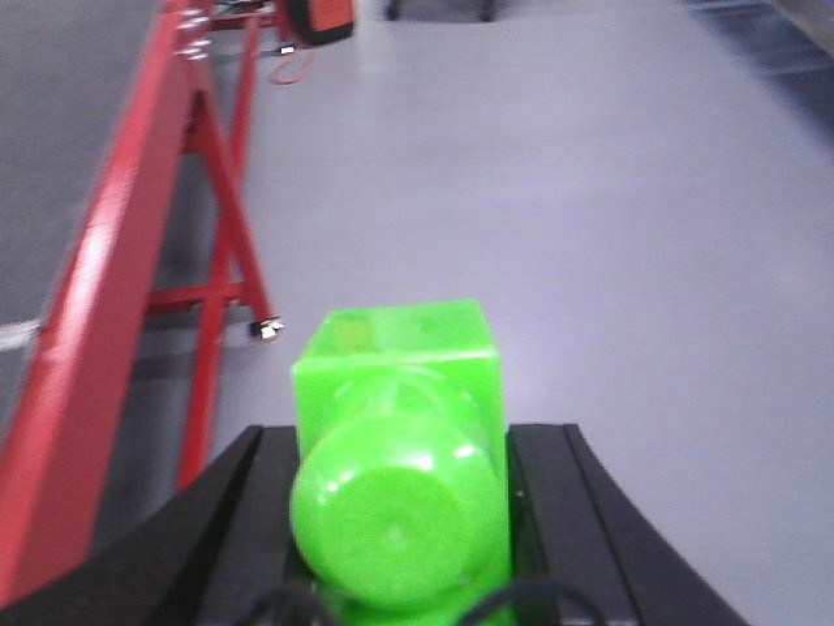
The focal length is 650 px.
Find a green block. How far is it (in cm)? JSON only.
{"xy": [400, 515], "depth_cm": 9.1}
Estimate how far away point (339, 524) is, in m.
0.092
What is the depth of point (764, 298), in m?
1.603
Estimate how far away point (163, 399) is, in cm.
143.9
